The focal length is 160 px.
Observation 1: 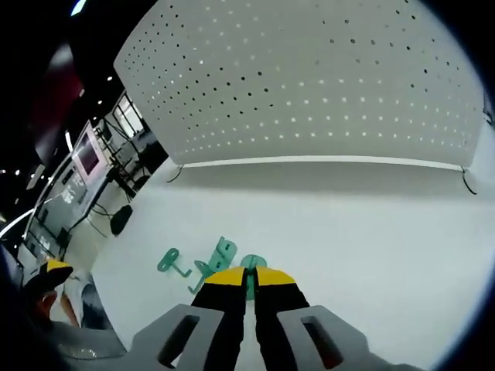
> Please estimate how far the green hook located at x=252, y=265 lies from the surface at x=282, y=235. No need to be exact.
Around 78 millimeters.
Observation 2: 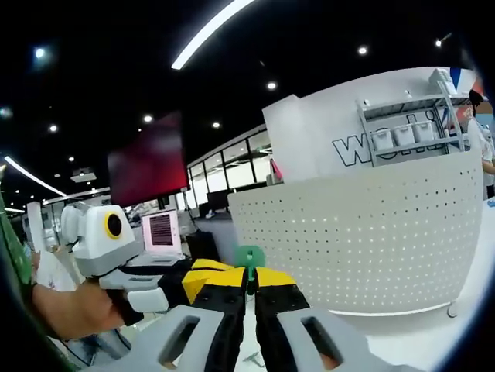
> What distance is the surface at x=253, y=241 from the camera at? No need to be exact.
Approximately 472 millimeters.
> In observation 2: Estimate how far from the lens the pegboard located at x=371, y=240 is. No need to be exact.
The camera is 251 millimeters from the pegboard located at x=371, y=240.
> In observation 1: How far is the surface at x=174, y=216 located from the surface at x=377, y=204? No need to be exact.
About 329 millimeters apart.
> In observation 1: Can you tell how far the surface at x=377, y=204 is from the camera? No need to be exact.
It's about 156 millimeters away.
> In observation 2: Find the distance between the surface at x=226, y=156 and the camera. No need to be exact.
About 4730 millimeters from the camera.
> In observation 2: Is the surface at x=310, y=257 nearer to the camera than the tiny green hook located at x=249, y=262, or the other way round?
Looks like the tiny green hook located at x=249, y=262.
